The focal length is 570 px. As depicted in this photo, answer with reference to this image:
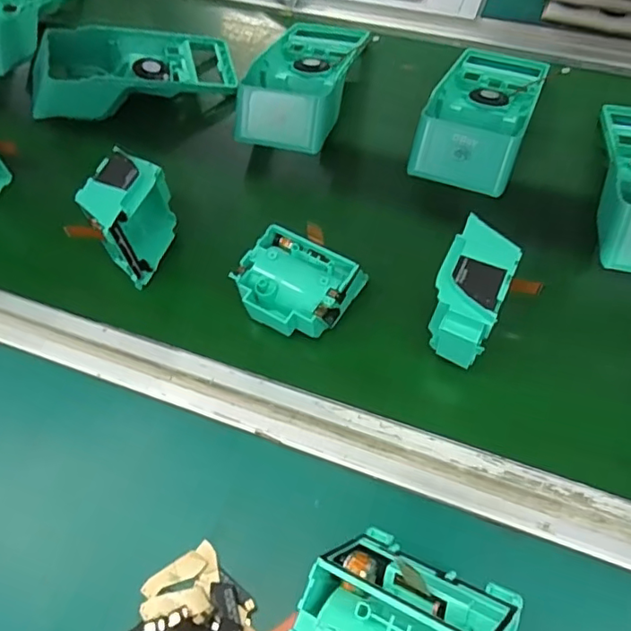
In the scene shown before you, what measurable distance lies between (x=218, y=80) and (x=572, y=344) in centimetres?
40.0

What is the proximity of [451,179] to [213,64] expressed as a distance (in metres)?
0.277

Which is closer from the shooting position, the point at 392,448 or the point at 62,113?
the point at 392,448

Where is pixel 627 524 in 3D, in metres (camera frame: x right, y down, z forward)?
(0.181, 0.122, 0.329)

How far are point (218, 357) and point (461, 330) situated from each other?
191 mm

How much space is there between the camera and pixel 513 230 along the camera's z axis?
456mm

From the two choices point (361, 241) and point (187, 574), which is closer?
point (187, 574)

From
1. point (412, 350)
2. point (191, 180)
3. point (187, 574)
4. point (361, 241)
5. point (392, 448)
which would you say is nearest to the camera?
point (187, 574)

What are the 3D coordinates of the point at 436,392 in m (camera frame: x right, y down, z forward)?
(0.085, 0.054, 0.399)

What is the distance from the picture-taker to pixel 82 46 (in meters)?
0.544

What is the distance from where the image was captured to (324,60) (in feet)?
1.762

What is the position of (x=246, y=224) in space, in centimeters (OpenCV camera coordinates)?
(-5.6, -7.5, 46.6)

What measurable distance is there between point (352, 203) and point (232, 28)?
0.340 meters

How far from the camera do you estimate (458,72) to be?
0.519 m

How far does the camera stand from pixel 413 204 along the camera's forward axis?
47.2 centimetres

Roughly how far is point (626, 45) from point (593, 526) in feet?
1.542

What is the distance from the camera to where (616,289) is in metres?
0.426

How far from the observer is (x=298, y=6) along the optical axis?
61.6 centimetres

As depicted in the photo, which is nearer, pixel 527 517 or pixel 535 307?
pixel 527 517

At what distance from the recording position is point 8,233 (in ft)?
1.632

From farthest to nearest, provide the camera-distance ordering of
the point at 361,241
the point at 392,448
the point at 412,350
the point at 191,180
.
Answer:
1. the point at 191,180
2. the point at 361,241
3. the point at 412,350
4. the point at 392,448

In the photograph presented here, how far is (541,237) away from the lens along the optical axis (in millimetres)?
452

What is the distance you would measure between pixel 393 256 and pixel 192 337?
0.556 feet
